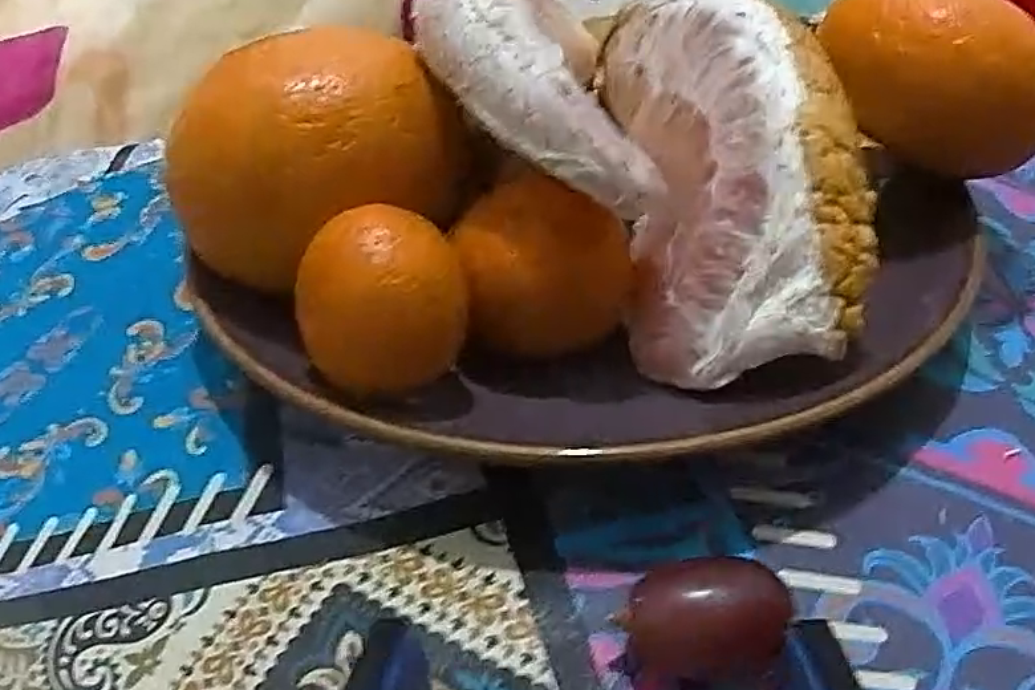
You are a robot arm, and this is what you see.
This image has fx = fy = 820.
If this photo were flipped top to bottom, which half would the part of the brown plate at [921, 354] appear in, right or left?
right
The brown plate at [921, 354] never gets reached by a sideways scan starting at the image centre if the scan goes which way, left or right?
left
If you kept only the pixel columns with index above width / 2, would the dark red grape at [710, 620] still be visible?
yes
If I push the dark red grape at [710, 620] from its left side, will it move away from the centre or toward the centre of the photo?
away from the centre
